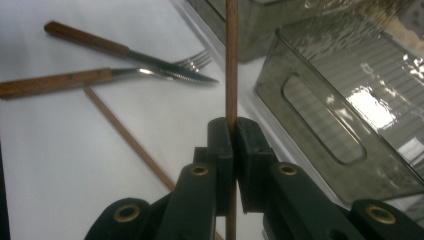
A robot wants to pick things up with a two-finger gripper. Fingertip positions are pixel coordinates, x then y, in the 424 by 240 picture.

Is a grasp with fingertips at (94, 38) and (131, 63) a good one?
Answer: No

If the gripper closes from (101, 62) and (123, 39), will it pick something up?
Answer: Yes

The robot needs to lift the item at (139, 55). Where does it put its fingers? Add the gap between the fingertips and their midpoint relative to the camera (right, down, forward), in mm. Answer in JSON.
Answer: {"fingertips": [[121, 66], [137, 46]], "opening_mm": 35, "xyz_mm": [-92, -71, 243]}

